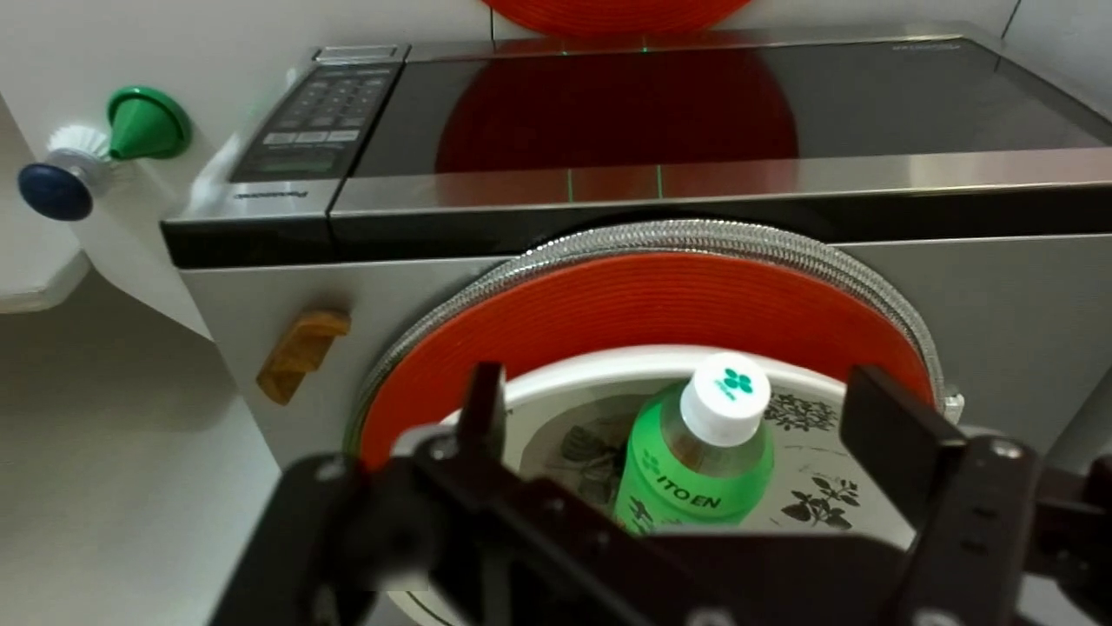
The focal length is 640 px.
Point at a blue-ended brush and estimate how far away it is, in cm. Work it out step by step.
Position in the image: (58, 192)
Edges: (48, 146), (93, 199)
Apparent size = sqrt((93 - 48)^2 + (199 - 146)^2) = 70 px
True size ≈ 6.6 cm
Distance = focal length * true size / apparent size = 640 * 6.6 / 70 = 60.3 cm
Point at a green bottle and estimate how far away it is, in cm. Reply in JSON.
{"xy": [698, 460], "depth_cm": 26.4}
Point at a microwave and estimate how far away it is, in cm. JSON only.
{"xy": [981, 287], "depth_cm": 35.1}
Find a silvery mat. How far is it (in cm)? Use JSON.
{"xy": [695, 231], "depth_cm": 31.8}
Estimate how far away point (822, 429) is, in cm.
37.4
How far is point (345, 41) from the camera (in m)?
0.56
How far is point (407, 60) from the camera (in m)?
0.50
